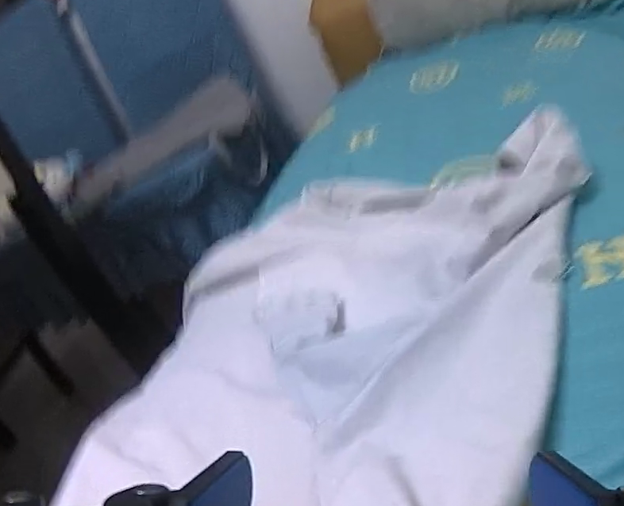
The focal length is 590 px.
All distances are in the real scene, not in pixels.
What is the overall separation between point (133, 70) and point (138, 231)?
0.462 m

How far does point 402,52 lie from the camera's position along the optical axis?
1017 millimetres

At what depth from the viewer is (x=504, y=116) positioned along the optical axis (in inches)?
24.52

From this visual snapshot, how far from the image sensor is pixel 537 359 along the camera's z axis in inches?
11.67

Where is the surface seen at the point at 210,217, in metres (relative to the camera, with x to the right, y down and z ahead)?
(-0.181, -0.065, 1.047)

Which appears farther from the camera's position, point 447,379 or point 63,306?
point 63,306

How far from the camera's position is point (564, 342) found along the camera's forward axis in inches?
12.32

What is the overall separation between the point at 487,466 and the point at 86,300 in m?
0.759

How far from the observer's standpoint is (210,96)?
1234mm

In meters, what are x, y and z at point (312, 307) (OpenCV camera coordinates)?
(0.000, 0.036, 0.393)

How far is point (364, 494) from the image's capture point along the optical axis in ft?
0.884

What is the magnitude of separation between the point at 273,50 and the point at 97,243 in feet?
1.873

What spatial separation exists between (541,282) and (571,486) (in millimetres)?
267

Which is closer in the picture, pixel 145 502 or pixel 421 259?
pixel 145 502

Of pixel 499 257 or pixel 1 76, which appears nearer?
pixel 499 257

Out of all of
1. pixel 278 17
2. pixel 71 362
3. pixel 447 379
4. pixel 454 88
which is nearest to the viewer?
pixel 447 379

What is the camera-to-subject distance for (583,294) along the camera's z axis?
33.8 cm

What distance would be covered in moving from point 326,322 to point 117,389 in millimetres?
1098

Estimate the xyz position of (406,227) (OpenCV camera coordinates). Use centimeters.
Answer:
(7.3, -2.1, 45.6)

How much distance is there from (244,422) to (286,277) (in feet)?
0.502

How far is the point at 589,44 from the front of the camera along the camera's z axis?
720 millimetres

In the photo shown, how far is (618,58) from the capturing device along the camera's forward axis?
648 mm

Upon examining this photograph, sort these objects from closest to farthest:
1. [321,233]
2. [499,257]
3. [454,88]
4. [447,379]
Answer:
1. [447,379]
2. [499,257]
3. [321,233]
4. [454,88]
